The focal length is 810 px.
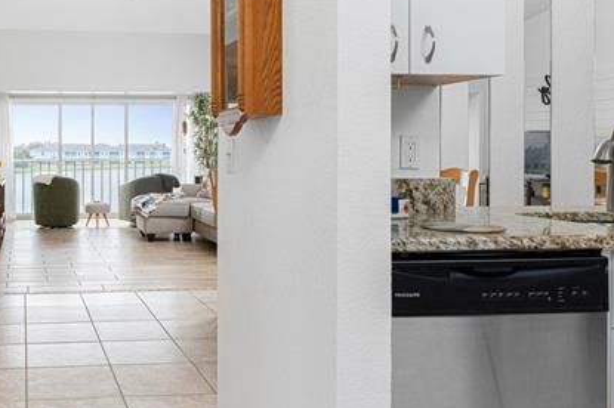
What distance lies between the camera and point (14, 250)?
887 centimetres

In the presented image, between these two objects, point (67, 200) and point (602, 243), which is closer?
point (602, 243)

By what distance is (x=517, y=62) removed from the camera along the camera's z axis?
13.8 ft

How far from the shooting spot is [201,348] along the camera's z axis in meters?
4.64

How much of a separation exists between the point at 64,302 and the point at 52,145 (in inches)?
287

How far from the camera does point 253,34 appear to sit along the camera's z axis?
2206mm

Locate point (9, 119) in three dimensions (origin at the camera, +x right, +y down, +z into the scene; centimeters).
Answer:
(-454, -130, 1183)

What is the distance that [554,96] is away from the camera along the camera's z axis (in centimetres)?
414

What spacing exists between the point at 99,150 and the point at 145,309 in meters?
7.66

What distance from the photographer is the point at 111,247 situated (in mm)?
9364

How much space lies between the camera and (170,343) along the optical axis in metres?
4.72

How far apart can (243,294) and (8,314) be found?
337cm

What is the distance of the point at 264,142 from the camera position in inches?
94.2

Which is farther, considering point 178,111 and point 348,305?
point 178,111

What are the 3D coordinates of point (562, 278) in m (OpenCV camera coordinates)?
(0.63, 0.18, 2.18)

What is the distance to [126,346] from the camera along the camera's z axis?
461 centimetres

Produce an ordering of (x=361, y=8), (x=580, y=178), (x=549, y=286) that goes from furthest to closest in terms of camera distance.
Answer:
(x=580, y=178) → (x=549, y=286) → (x=361, y=8)

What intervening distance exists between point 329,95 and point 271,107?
353 millimetres

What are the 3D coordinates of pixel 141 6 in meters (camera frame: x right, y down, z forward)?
(-2.26, -2.70, 10.76)

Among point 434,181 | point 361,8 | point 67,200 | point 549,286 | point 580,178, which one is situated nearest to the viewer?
point 361,8

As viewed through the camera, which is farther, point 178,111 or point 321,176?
point 178,111

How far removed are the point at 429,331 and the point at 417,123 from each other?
0.93 m

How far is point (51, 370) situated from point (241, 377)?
1835 mm
